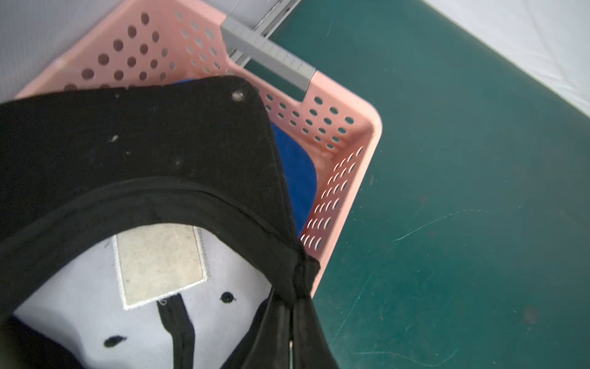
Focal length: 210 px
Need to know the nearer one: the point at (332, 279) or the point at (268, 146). the point at (268, 146)
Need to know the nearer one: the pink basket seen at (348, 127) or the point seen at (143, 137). the point seen at (143, 137)
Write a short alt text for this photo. Black and pale fabric item over a plastic basket
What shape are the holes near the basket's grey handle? The holes near the handle are round.
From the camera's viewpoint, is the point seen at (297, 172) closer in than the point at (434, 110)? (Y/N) Y
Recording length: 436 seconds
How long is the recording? 436 seconds
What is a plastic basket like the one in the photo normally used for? Storing or carrying things
